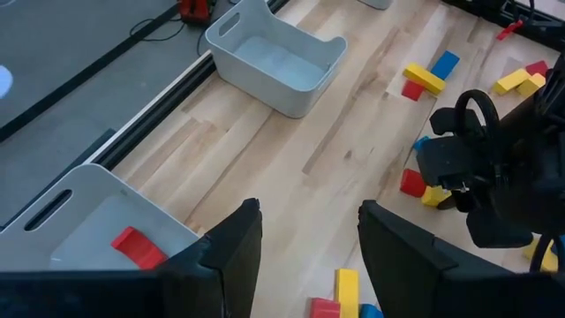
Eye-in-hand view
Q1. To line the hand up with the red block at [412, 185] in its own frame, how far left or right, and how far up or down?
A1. 0.178 m to the right; 0.121 m down.

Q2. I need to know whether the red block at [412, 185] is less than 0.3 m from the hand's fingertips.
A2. No.

